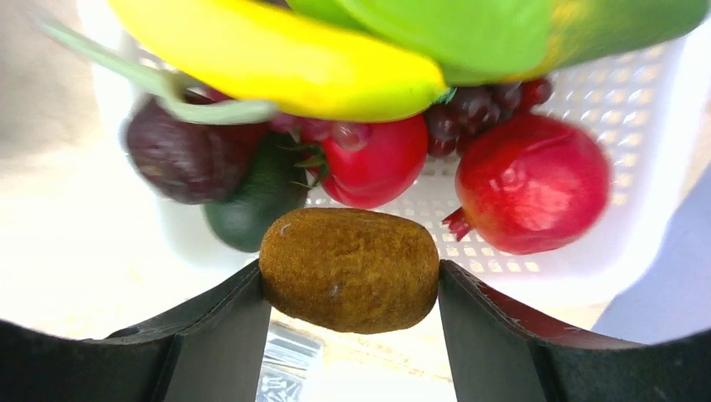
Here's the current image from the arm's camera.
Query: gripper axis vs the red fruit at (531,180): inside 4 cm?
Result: Nope.
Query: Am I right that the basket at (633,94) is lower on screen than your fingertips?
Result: Nope.
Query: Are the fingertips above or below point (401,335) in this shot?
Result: The fingertips appear above point (401,335) in the shot.
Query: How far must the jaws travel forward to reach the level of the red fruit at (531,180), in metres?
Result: Something like 0.042 m.
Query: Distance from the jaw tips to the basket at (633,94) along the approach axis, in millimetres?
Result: 82 mm from the fingertips.
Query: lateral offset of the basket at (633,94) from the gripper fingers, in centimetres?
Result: Roughly 13.8 cm right.
